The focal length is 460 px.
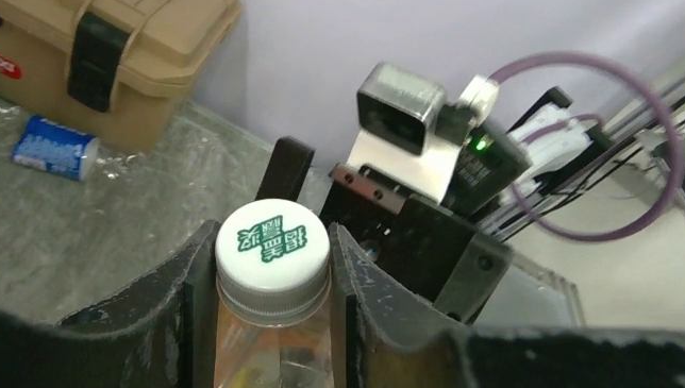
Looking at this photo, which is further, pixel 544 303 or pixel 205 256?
pixel 544 303

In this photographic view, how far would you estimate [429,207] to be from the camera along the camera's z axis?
25.1 centimetres

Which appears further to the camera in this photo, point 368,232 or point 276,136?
point 276,136

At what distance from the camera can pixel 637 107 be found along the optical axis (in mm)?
686

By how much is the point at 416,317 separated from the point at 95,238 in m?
0.528

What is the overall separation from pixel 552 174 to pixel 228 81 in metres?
0.508

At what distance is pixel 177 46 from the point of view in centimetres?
46.9

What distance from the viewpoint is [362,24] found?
26.20 inches

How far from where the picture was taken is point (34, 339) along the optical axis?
39 mm

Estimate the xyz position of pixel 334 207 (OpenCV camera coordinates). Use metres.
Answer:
(-0.006, 0.008, 0.279)

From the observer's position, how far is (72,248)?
0.489 metres

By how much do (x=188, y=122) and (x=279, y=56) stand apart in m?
0.178

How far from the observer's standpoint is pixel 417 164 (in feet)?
0.868

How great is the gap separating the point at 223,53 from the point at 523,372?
0.757 metres

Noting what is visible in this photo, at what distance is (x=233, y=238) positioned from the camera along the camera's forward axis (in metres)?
0.118

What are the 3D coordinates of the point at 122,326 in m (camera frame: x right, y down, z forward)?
(-0.033, 0.020, 0.067)

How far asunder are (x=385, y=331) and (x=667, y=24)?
2.427 feet

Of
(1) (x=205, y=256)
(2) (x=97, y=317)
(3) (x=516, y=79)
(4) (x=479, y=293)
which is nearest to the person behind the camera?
(2) (x=97, y=317)

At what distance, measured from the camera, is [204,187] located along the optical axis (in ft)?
2.119

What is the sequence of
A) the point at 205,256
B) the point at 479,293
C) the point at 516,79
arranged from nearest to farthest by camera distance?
1. the point at 205,256
2. the point at 479,293
3. the point at 516,79

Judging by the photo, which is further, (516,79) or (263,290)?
(516,79)

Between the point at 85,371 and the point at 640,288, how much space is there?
1.195 m

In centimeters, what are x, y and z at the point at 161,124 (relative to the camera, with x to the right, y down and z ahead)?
(-22.4, -8.5, 54.4)
